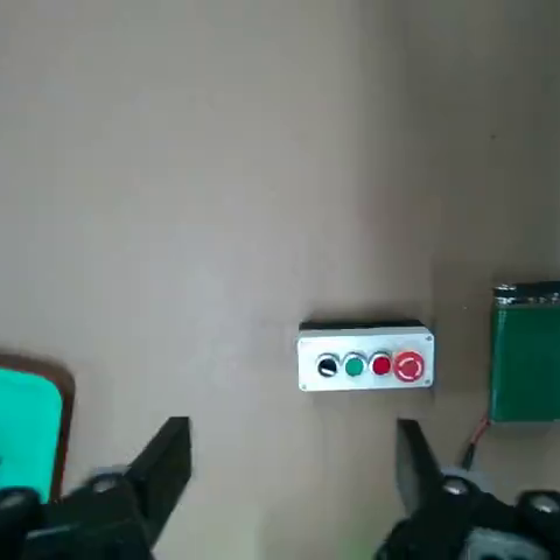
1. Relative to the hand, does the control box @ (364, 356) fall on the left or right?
right
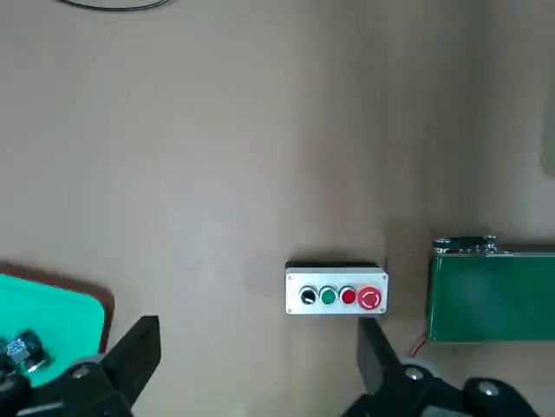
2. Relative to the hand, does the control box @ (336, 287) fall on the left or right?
right
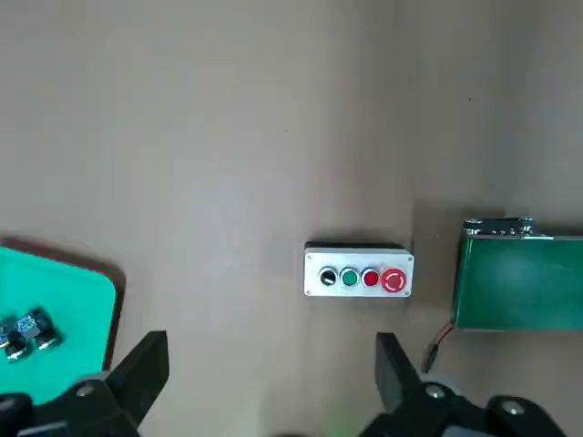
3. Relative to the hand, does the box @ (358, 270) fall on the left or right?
right
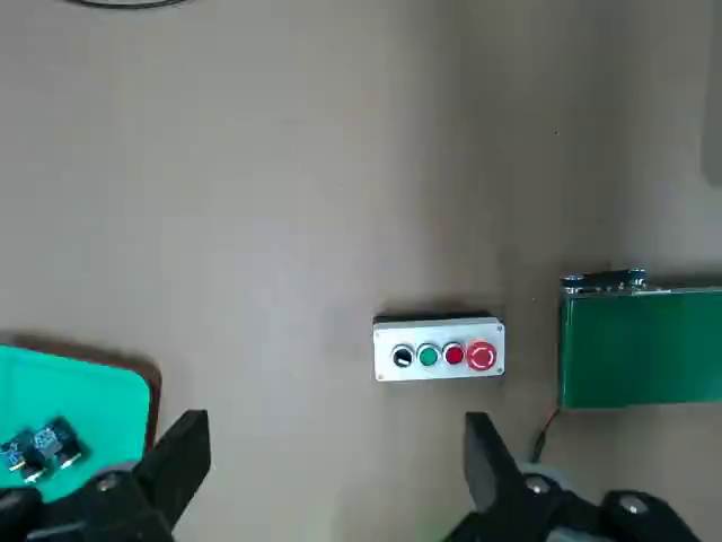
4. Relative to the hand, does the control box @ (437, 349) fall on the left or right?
right
